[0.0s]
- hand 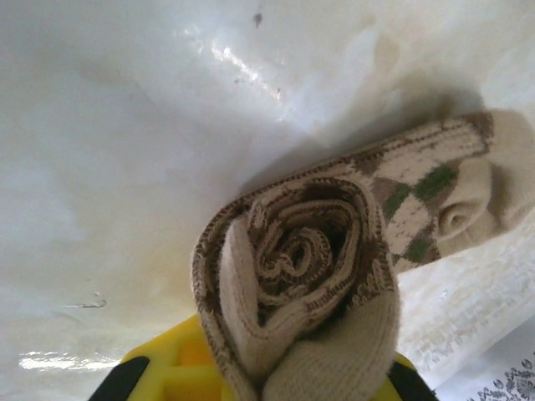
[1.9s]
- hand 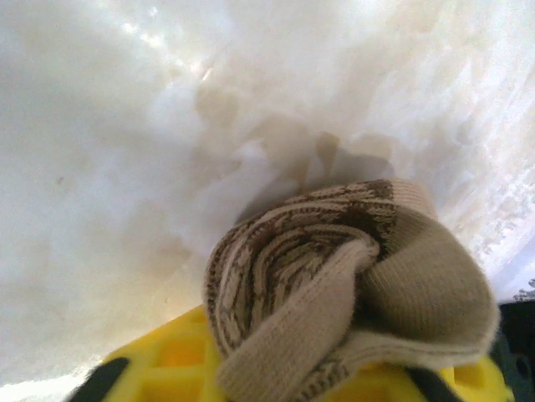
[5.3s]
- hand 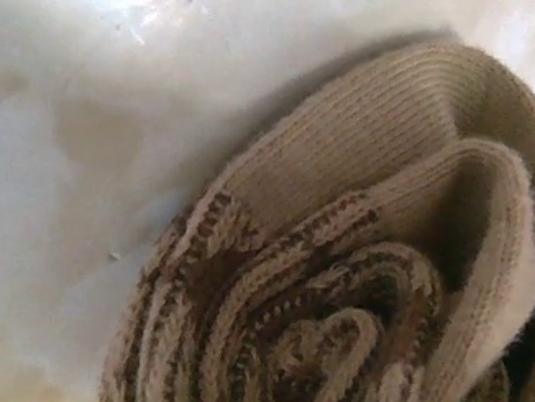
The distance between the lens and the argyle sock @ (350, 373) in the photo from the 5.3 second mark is 0.066 m.
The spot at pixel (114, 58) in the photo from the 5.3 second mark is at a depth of 0.061 m.
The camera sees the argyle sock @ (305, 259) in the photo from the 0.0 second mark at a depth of 0.084 m.
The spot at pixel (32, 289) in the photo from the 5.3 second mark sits 0.071 m from the camera.
